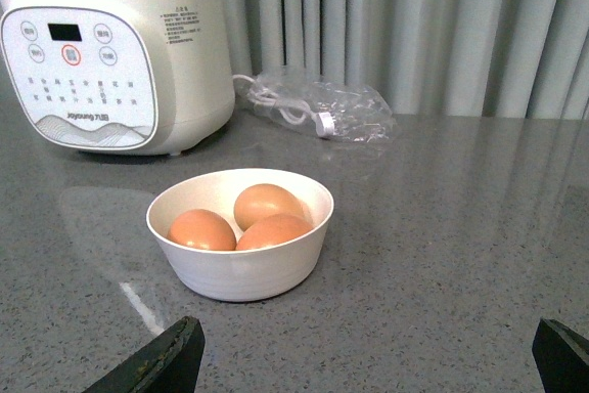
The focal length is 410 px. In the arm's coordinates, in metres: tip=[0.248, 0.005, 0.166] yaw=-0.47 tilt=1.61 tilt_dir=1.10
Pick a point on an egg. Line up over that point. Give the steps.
Egg: at (198, 228)
Spot straight below the gripper: below the image
Gap right in the image ≈ -0.089 m
Gap up in the image ≈ 0.143 m
Image right, in the arm's axes = (cos(yaw), sin(yaw)) = (cos(-0.47), sin(-0.47)) = (0.892, -0.453)
Image up, in the arm's axes = (-sin(yaw), cos(yaw)) = (0.453, 0.892)
Move = gap right × image right + gap up × image up = -0.089 × (0.892, -0.453) + 0.143 × (0.453, 0.892) = (-0.015, 0.168) m
Target = tip + move = (0.248, 0.005) + (-0.015, 0.168) = (0.233, 0.173) m
Distance to move = √((-0.015)² + 0.168²) = 0.169 m
Lined up before the move (within 0.02 m)? 0.169 ≥ 0.02, so no
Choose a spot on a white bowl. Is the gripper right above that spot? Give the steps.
White bowl: at (260, 273)
Spot straight below the gripper: below the image
Gap right in the image ≈ -0.049 m
Gap up in the image ≈ 0.118 m
Image right, in the arm's axes = (cos(yaw), sin(yaw)) = (cos(-0.47), sin(-0.47)) = (0.892, -0.453)
Image up, in the arm's axes = (-sin(yaw), cos(yaw)) = (0.453, 0.892)
Move = gap right × image right + gap up × image up = -0.049 × (0.892, -0.453) + 0.118 × (0.453, 0.892) = (0.010, 0.127) m
Target = tip + move = (0.248, 0.005) + (0.010, 0.127) = (0.258, 0.132) m
Distance to move = √(0.010² + 0.127²) = 0.127 m
Lined up (within 0.02 m)? 0.127 ≥ 0.02, so no
